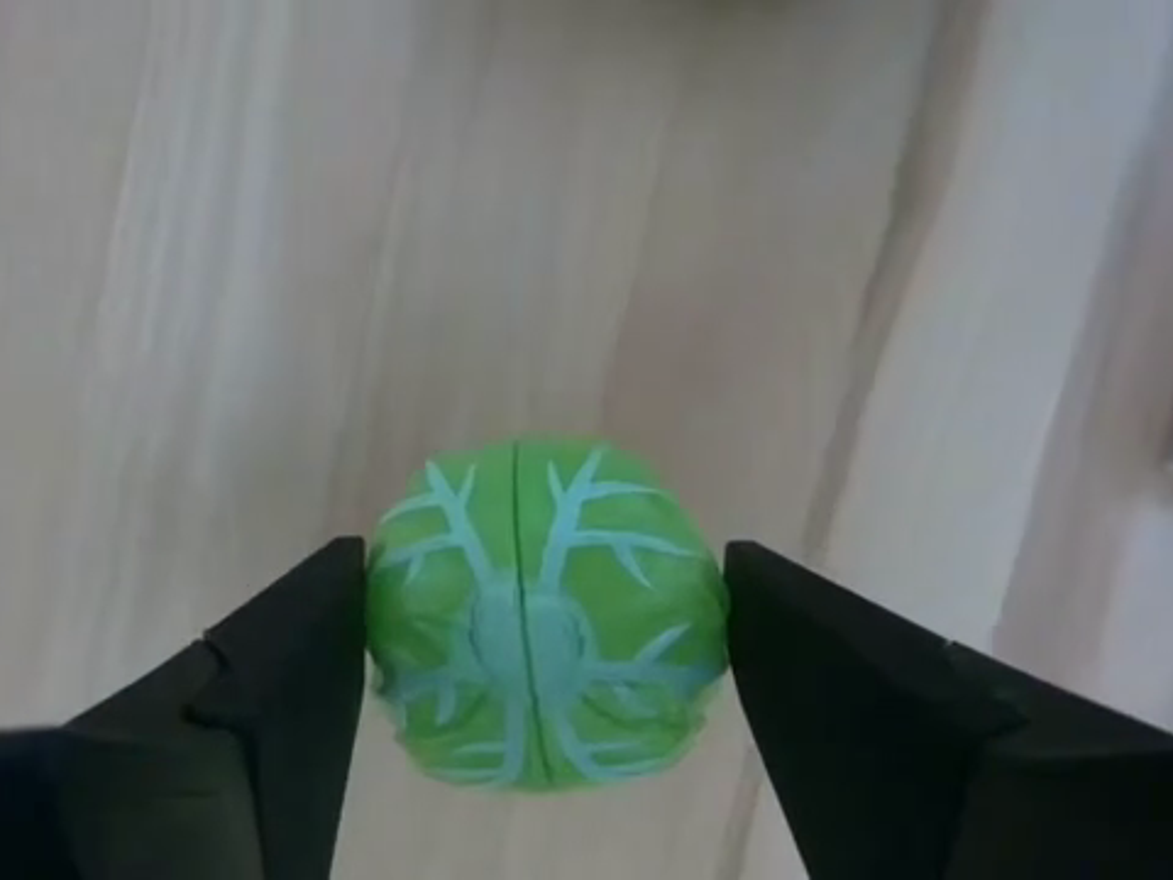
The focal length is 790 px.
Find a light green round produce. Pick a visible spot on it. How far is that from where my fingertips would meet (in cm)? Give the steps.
Where the fingertips would meet: pixel (563, 585), depth ≈ 11.0 cm
Light green round produce: pixel (546, 583), depth ≈ 8.6 cm
Ahead = object depth - fingertip depth = 8.6 - 11.0 = -2.4 cm
Right of the fingertips ≈ -0.4 cm
Down from the fingertips ≈ -0.4 cm
Total distance = sqrt(ahead^2 + right^2 + down^2) = sqrt((-2.4)^2 + (-0.4)^2 + (-0.4)^2) = 2.5 cm
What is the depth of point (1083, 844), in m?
0.050
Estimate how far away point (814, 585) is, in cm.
9.1
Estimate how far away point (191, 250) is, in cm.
13.9
